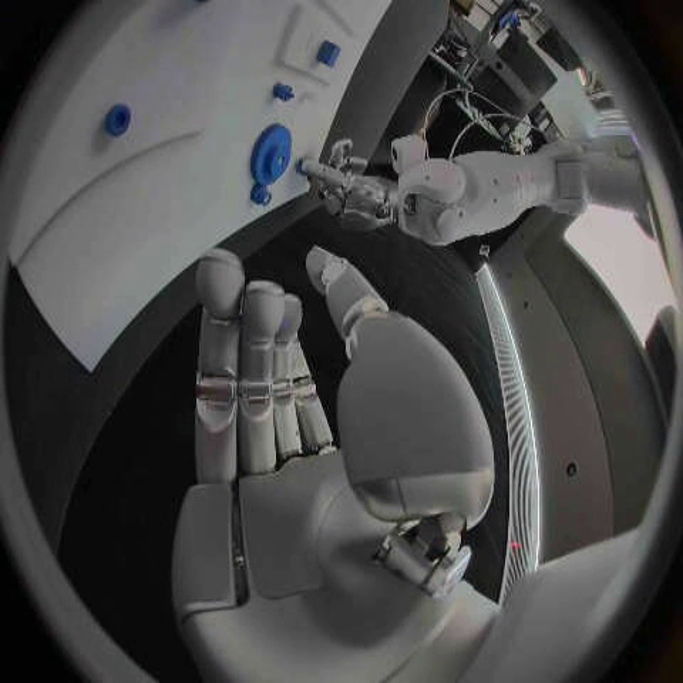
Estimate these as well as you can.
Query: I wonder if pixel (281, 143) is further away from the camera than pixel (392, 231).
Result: No
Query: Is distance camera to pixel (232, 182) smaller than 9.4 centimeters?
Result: No
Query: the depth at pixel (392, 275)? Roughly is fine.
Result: 123 centimeters
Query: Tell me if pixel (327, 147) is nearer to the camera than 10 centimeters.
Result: No
